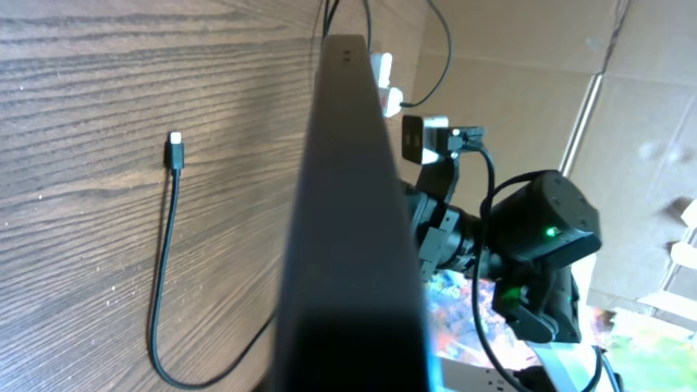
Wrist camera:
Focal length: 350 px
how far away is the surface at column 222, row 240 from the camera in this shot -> ~36.1 cm
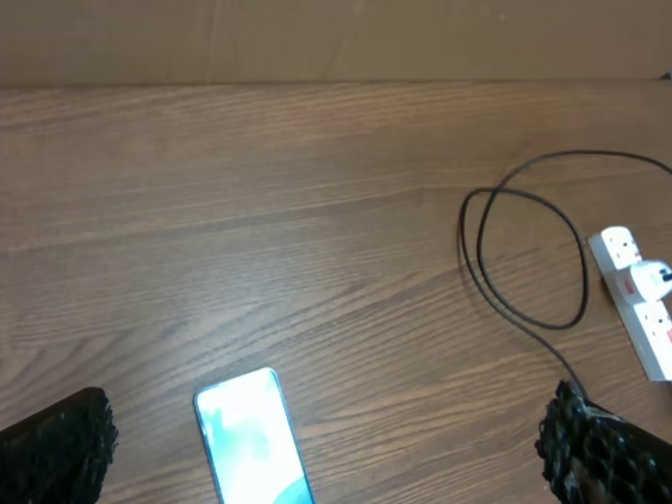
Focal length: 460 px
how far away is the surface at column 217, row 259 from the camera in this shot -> ~45.3 cm
